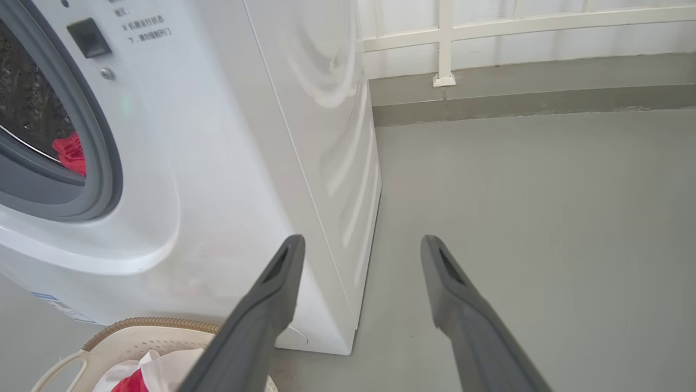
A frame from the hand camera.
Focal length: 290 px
Prompt: How much distance separates the camera from the white railed wall located at (508, 23) (inches)? Answer in JSON.
Response: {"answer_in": 38.4}

Prompt: Estimate the real-world distance between the point at (137, 57) and the point at (366, 122). Answer in inches. Answer in JSON.
Response: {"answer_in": 18.2}

Prompt: Now find how far the white railed wall located at (508, 23) is from the point at (638, 368). Answer in inches. Answer in JSON.
Response: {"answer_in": 39.9}

Prompt: Quick one: depth of the point at (137, 57) (inches)? Answer in JSON.
Response: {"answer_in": 7.1}

